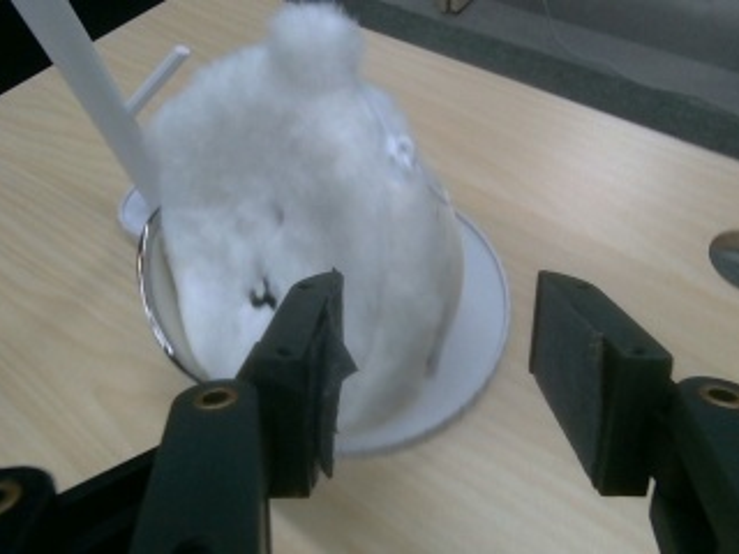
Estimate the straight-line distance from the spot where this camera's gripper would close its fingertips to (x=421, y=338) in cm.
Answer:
2.3

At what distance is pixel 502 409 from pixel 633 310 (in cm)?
9.8

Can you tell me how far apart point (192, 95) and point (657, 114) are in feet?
4.817

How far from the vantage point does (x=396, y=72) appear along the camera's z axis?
41.2 centimetres

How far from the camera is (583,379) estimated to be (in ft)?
0.266

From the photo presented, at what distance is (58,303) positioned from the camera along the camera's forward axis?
12.03 inches

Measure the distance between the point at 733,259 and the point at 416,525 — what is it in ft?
0.809

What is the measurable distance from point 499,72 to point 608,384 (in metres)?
1.557

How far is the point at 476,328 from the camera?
260 mm

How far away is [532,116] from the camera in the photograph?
37.2cm

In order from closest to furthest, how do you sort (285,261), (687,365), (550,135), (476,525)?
1. (285,261)
2. (476,525)
3. (687,365)
4. (550,135)

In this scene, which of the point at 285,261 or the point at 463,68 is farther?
the point at 463,68

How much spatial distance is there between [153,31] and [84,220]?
0.749ft

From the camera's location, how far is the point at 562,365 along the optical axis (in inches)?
3.54

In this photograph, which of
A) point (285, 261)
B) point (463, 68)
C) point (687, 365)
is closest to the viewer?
point (285, 261)

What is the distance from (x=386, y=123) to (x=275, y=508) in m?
0.184

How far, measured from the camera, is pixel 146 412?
26.3 centimetres

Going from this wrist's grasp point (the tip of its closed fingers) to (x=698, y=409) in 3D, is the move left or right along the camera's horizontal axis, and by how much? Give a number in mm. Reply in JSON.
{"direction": "right", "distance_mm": 28}

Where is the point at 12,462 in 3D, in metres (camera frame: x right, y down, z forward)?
(-0.175, 0.092, 0.254)

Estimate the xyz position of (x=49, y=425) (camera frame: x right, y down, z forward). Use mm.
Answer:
(-163, 76, 263)

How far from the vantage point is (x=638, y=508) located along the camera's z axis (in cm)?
21.9

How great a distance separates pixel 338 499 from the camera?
0.761 ft

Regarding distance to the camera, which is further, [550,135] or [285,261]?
[550,135]

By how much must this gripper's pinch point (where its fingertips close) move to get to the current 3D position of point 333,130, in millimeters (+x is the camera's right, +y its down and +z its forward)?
(-23, -44, 18)

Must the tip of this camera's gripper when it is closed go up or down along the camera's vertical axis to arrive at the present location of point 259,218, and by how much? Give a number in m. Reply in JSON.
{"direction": "up", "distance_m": 0.027}

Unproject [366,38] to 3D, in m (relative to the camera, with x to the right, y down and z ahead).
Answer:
(-0.003, -0.211, 0.442)

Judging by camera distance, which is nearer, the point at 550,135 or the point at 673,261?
the point at 673,261
